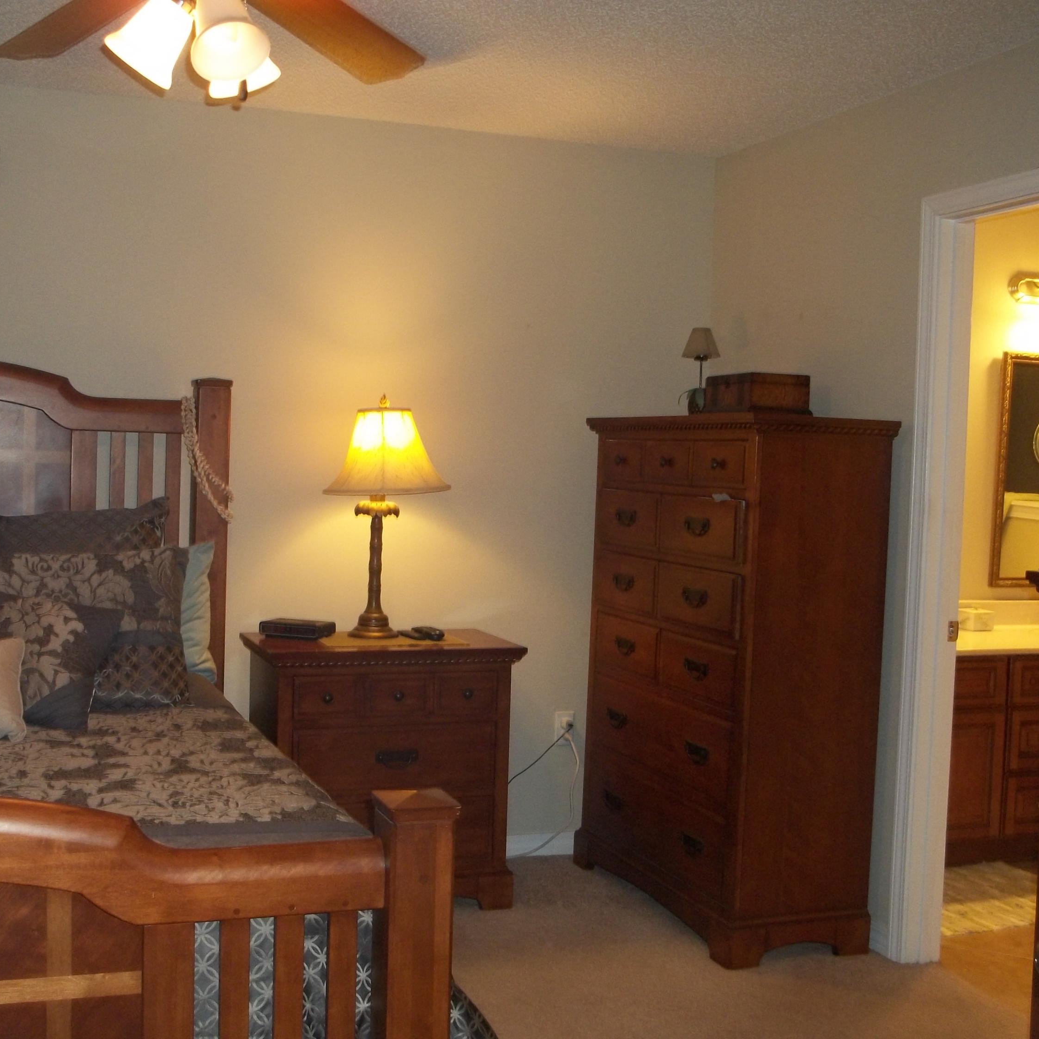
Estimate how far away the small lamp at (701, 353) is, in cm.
411.8
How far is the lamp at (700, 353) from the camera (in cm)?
411.8
